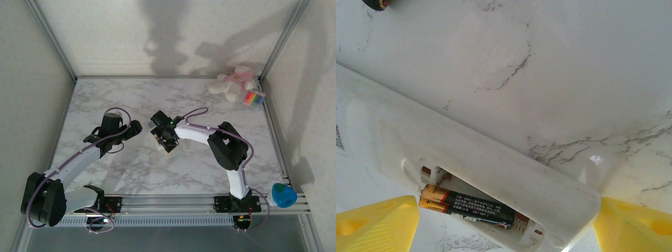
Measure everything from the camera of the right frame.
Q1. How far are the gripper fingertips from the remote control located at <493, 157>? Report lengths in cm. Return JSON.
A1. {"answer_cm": 2.6}

